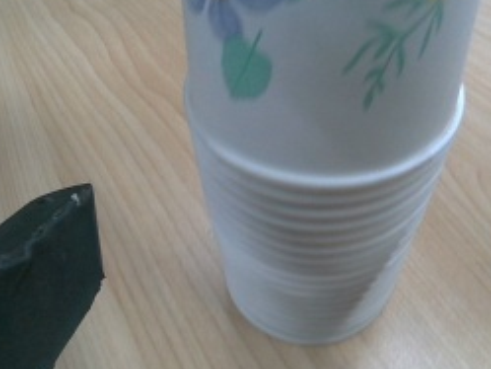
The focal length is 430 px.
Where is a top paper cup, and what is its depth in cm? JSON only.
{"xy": [328, 22], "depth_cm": 7.0}
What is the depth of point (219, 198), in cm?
11.7
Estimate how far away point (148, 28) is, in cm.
32.3
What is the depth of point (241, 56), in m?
0.077
